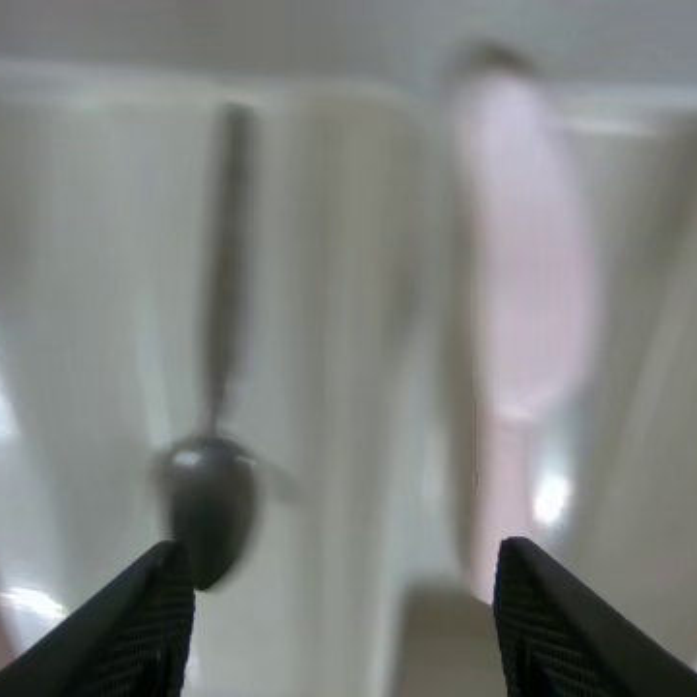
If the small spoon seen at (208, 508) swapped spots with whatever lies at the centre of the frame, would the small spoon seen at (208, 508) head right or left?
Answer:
right
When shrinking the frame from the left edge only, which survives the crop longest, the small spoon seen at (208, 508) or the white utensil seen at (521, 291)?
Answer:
the white utensil
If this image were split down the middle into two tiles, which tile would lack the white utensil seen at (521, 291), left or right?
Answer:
left
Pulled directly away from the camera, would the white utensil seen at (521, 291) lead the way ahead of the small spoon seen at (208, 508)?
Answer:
no
